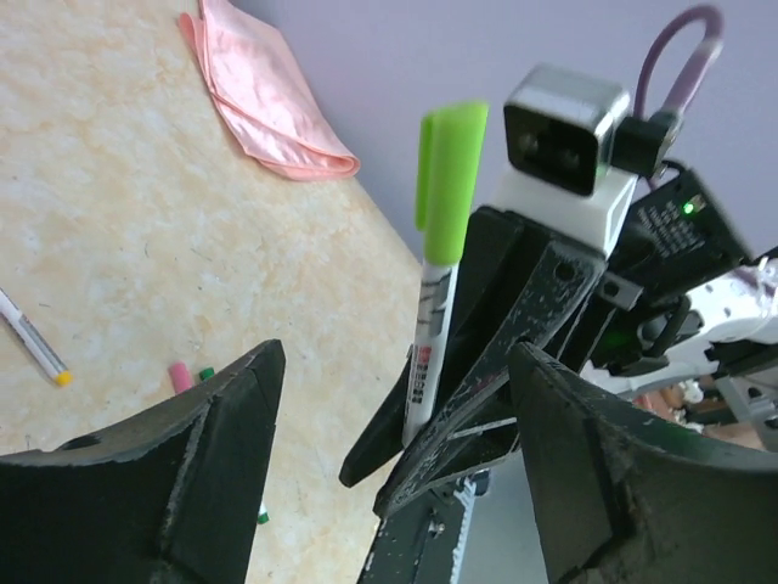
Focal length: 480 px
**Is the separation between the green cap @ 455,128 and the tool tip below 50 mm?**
No.

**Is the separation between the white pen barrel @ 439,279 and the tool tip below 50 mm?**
Yes.

